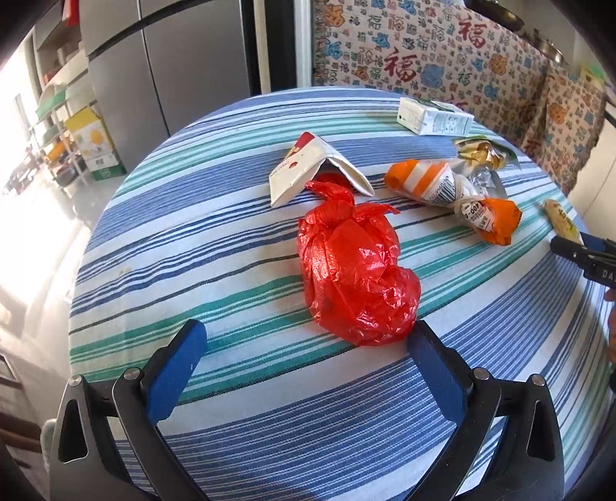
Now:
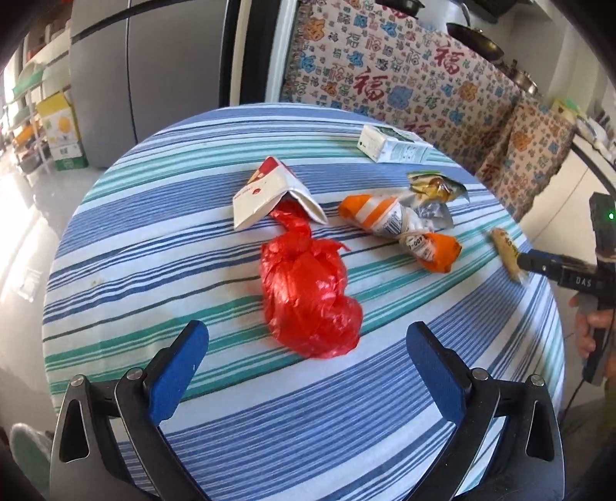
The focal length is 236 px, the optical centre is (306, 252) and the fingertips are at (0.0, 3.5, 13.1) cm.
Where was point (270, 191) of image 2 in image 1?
[307, 162]
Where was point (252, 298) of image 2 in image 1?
[292, 279]
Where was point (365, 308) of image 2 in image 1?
[423, 285]
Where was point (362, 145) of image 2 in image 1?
[402, 118]
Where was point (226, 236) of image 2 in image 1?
[262, 214]
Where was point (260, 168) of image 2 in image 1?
[296, 144]
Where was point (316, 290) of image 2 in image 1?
[359, 260]
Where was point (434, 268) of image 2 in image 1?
[494, 239]
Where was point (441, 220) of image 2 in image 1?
[493, 191]
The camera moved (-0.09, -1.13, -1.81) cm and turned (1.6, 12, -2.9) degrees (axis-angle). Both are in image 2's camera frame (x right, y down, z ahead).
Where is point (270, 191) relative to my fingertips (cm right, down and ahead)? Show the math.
In image 1: (307, 162)
Lens distortion: too large to triangulate
Estimated depth ≈ 16.2 cm
Right of the camera = (x - centre x) · depth / focal length = (270 - 306) · 16.2 / 236 = -2.5 cm
Down from the camera = (y - centre y) · depth / focal length = (191 - 252) · 16.2 / 236 = -4.2 cm
Offset = (right, down, depth) - fingertips = (-2.5, -4.2, 16.2) - (0.0, 3.5, 13.1) = (-2.5, -7.7, 3.1) cm
Between the fingers? no
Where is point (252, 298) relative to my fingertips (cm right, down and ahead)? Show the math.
In image 1: (292, 279)
Lens distortion: too large to triangulate
Estimated depth ≈ 13.3 cm
Right of the camera = (x - centre x) · depth / focal length = (252 - 306) · 13.3 / 236 = -3.0 cm
Down from the camera = (y - centre y) · depth / focal length = (298 - 252) · 13.3 / 236 = 2.6 cm
Offset = (right, down, depth) - fingertips = (-3.0, 2.6, 13.3) - (0.0, 3.5, 13.1) = (-3.0, -0.9, 0.2) cm
Between the fingers? maybe
